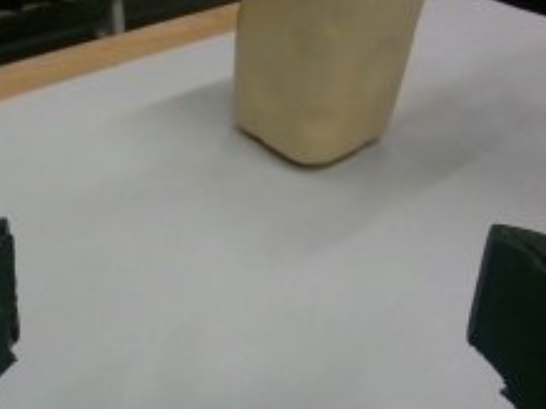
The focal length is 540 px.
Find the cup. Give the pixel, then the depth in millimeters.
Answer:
(327, 46), 287 millimeters

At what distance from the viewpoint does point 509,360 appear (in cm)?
9.0

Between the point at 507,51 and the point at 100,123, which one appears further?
the point at 507,51

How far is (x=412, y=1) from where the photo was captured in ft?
1.008

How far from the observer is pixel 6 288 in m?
0.084

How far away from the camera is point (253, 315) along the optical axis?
9.77 inches

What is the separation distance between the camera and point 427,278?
28.1 centimetres

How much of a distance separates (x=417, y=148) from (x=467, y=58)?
0.165 m

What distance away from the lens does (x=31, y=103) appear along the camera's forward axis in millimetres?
375

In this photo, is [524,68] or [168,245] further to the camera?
[524,68]

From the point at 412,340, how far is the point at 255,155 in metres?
0.154

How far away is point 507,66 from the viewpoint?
1.606ft

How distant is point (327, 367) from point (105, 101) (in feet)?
0.842

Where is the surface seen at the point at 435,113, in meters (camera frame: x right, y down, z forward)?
(0.114, -0.065, 0.415)

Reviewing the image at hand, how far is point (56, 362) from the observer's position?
0.215 metres

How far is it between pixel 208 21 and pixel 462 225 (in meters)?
0.365

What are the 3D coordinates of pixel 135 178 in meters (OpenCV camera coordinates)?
(-0.083, -0.016, 0.318)

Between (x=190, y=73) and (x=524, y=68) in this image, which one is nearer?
(x=190, y=73)
